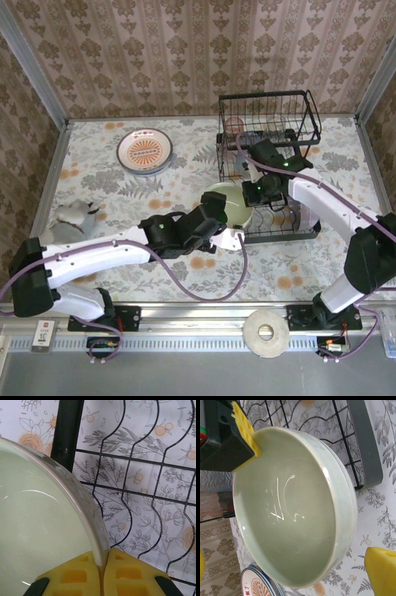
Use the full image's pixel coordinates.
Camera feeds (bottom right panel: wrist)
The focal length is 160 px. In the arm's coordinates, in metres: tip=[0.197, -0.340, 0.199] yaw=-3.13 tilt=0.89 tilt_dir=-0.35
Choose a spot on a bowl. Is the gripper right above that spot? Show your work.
Bowl: at (290, 506)
Where the gripper would land: (386, 506)
Error right in the picture ~ -0.082 m
Error up in the picture ~ 0.004 m
Picture right, in the arm's axes = (cos(yaw), sin(yaw)) = (cos(-3.13), sin(-3.13)) = (-1.000, -0.012)
Picture up, in the arm's axes = (-sin(yaw), cos(yaw)) = (0.012, -1.000)
Move = error right * picture right + error up * picture up = -0.082 * (-1.000, -0.012) + 0.004 * (0.012, -1.000) = (0.082, -0.003) m
New position = tip + move = (0.197, -0.340) + (0.082, -0.003) = (0.279, -0.343) m
Length of the move = sqrt(0.082**2 + (-0.003)**2) = 0.082 m
Lined up (within 0.02 m)? 0.082 >= 0.02, so no
